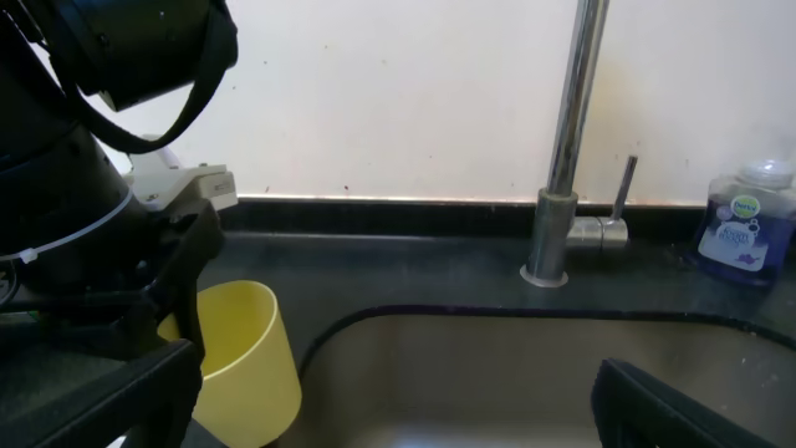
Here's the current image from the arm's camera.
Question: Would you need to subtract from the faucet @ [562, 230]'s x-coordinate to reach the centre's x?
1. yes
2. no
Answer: 1

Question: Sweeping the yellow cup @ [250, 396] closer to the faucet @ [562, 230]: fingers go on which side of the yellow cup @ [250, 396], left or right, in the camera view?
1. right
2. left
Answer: 2

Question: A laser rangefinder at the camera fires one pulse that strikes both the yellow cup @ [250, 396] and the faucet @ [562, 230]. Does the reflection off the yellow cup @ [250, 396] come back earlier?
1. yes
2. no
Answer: 1

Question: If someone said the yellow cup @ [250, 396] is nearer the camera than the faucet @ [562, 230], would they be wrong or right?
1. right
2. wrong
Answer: 1

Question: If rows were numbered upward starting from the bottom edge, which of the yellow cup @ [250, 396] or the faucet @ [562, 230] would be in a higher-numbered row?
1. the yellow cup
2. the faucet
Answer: 2

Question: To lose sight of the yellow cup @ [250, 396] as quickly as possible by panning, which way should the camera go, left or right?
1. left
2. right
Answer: 2

